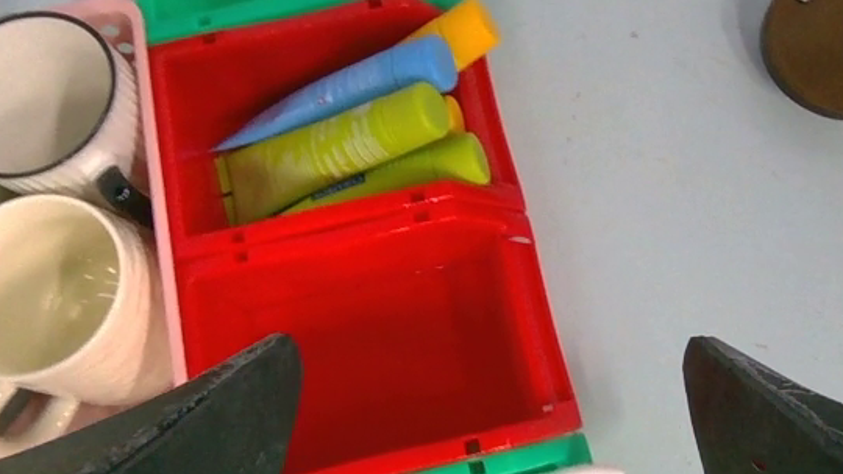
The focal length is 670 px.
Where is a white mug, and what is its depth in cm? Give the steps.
Location: (38, 84)
Endpoints: (34, 193), (79, 21)
Apparent size = √((79 − 34)² + (193 − 21)²) = 178 px
Real size ≈ 8.8 cm
Distance = focal length × real size / apparent size = 670 × 8.8 / 178 = 33.1 cm
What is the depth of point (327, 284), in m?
0.372
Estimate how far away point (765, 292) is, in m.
0.393
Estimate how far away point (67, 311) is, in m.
0.383
